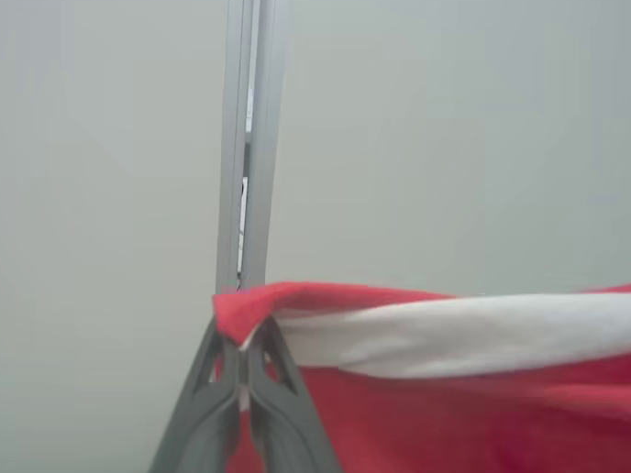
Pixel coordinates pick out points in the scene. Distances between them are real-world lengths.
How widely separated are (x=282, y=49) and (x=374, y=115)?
0.161 metres

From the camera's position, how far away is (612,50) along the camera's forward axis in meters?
0.806

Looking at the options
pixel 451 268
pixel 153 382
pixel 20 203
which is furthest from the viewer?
pixel 451 268

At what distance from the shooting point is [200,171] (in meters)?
0.603

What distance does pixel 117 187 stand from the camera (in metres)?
0.565

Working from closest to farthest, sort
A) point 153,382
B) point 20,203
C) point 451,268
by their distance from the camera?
point 20,203 → point 153,382 → point 451,268

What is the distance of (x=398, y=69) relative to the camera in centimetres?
69.0

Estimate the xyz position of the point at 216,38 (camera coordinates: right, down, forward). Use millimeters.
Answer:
(-127, -252, 593)

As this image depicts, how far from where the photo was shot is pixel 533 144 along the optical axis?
78.5 centimetres

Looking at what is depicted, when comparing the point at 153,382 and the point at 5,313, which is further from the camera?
the point at 153,382

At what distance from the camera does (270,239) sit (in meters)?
0.654

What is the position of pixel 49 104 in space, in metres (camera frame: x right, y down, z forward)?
(-0.324, -0.163, 0.525)

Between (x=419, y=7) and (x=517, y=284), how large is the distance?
465 millimetres

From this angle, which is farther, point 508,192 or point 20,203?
point 508,192

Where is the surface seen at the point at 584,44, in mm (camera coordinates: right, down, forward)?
(416, -297, 789)

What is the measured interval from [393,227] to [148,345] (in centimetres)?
41.0

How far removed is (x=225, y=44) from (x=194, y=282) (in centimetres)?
31.7

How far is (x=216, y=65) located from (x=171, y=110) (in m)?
0.083

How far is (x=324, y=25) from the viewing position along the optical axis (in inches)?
25.34

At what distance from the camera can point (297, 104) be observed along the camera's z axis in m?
0.644

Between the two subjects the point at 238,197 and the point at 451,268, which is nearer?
the point at 238,197

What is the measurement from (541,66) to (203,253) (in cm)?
59.4

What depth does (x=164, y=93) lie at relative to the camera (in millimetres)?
576
